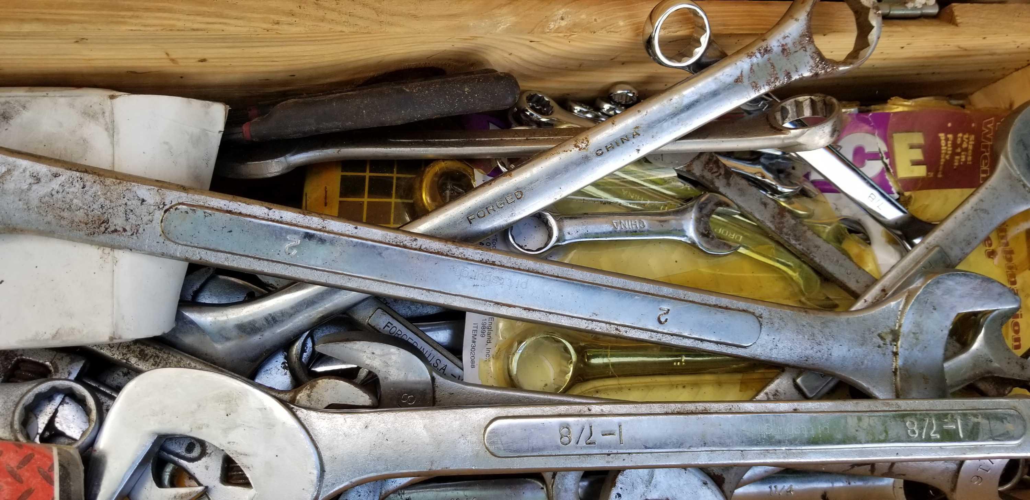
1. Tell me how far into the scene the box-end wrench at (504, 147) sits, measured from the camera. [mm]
~545 millimetres
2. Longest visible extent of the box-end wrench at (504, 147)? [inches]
~15.4 inches
